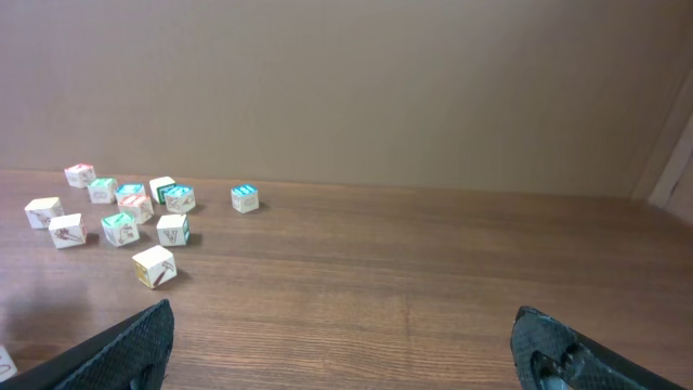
How much distance lies between point 66,35 and point 252,135, point to point (centimetres)? Round it. Answer in a sentence. The actual distance between point 66,35 and point 252,135 is close to 32 cm.
Quick one: point 252,135 or point 489,256, which is farther out from the camera? Answer in a sentence. When point 489,256 and point 252,135 are compared by camera distance, the farther is point 252,135.
does point 62,355 sit closer to the lens than point 390,229 does
Write 1 for yes and 0 for no. 1
